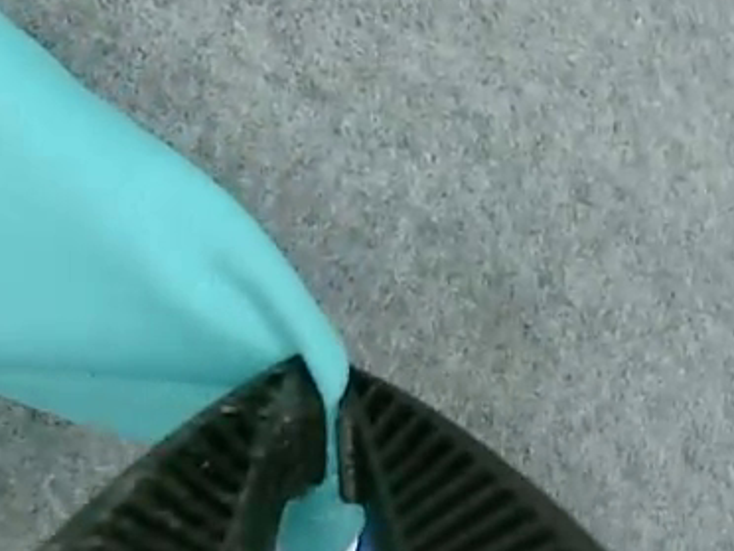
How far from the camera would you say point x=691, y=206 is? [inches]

14.2 in

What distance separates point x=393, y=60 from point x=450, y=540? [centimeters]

21.4 cm

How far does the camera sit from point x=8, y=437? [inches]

8.5 in

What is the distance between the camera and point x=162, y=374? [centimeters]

15.6 cm

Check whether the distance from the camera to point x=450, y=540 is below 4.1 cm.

no

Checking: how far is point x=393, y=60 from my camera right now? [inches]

11.4 in

